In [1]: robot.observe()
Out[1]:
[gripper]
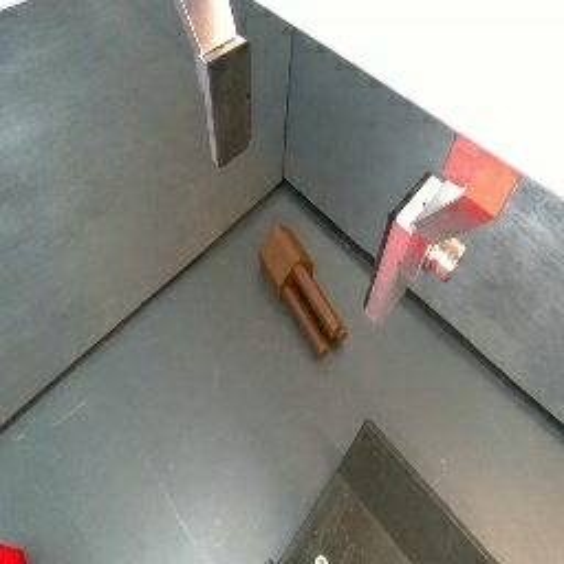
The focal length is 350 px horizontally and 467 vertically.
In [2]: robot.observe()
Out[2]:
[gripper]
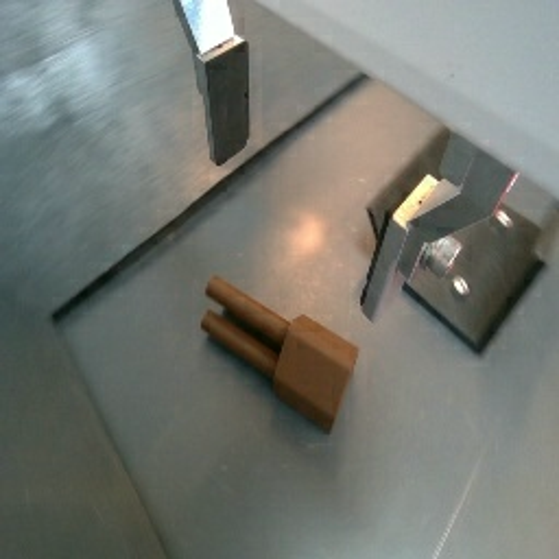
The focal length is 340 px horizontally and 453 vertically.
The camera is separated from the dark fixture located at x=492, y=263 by 10.4 in.
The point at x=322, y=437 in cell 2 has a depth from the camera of 8.3 in.
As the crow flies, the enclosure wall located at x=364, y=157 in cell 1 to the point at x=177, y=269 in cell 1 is 8.3 in.
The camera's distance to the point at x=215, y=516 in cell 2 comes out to 7.5 in.
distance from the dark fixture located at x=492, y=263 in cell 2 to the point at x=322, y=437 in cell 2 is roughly 6.8 in
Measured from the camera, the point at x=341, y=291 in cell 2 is 10.3 in away.
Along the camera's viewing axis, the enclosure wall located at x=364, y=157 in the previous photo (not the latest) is 14.1 in out.
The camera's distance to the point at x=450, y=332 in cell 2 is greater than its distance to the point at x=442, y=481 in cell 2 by 1.8 in.
